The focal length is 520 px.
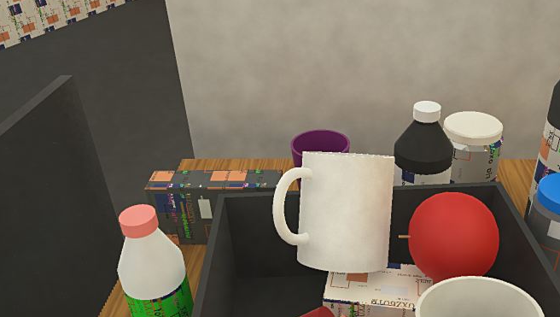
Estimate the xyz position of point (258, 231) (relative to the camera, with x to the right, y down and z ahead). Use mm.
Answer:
(-24, 81, 569)

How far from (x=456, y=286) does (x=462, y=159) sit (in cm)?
31.4

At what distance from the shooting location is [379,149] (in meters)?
0.910

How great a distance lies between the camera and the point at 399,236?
1.514 ft

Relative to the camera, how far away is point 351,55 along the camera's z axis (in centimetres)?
82.7

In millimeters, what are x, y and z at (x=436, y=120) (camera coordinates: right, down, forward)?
(176, -43, 574)

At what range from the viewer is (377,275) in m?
0.487

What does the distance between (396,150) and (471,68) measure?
30.3 cm

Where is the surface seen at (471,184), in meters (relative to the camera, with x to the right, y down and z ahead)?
(0.202, 0.028, 0.533)

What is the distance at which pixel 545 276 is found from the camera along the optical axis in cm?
41.9

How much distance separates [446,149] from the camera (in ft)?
1.912

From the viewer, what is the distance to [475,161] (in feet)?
2.141

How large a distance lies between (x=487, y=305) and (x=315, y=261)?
15.4 centimetres

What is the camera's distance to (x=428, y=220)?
43.9 cm

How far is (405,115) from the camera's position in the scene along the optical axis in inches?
34.24
